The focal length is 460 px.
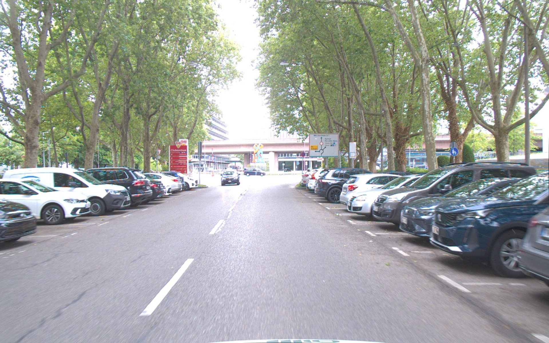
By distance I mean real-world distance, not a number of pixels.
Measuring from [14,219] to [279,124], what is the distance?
40686mm

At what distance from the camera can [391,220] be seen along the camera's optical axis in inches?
478

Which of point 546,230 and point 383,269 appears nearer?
point 546,230

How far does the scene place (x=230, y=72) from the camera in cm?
5478

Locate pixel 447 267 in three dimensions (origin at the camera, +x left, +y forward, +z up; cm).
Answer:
(-276, 754, -154)

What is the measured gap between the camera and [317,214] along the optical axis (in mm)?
16044

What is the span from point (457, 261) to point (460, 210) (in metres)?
1.24

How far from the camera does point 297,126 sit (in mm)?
58468

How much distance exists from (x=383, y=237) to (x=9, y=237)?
26.4ft

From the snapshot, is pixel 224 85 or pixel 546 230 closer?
pixel 546 230

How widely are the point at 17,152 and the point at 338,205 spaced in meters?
65.6

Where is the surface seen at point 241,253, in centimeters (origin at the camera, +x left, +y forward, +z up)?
(70, 857, -150)

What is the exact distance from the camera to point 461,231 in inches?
285

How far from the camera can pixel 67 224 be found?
14.4m

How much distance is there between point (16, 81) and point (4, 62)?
167cm

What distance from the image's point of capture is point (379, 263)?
7.78m

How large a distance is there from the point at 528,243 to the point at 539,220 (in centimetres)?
35

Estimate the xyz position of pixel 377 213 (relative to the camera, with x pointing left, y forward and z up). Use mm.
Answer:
(-2748, 12852, -1183)

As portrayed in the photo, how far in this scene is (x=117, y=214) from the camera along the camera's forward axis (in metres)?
17.6

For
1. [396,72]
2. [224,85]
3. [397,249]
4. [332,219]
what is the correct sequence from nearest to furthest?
1. [397,249]
2. [332,219]
3. [396,72]
4. [224,85]

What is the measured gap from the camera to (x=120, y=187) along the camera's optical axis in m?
17.7

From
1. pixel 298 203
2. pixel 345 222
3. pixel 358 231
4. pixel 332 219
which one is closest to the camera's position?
pixel 358 231
